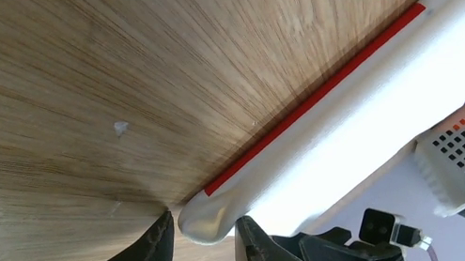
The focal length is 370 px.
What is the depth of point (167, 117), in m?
0.093
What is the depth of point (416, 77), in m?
0.143
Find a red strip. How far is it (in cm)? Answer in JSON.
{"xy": [417, 8], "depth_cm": 12.8}
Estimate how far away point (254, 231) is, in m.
0.121
